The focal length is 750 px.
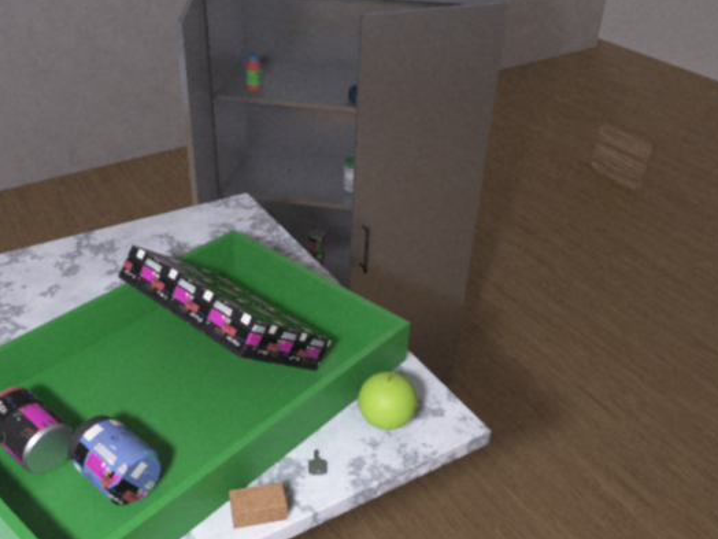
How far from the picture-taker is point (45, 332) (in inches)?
43.21

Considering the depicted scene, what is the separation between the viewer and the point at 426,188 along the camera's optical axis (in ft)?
6.75

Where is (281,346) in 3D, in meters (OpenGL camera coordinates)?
(-0.109, -0.108, -1.050)

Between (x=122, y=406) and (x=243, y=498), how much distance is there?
0.27 m

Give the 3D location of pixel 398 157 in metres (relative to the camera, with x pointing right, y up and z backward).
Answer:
(0.101, 0.294, -1.965)

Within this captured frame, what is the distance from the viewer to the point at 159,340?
1194 mm

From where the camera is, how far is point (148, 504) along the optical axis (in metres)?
0.93

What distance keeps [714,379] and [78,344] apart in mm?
2237

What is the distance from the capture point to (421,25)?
1.79 m

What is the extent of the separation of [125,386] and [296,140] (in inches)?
60.15

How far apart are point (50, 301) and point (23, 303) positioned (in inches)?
1.69

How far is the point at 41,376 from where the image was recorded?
1113 millimetres

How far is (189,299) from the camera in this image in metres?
1.05

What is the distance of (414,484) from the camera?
2.18 m

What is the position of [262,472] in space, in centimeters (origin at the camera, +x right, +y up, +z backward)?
(-12.8, -26.8, -98.0)

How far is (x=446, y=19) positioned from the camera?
1808 mm

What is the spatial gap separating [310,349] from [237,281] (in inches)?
11.34

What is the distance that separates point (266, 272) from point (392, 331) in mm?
300
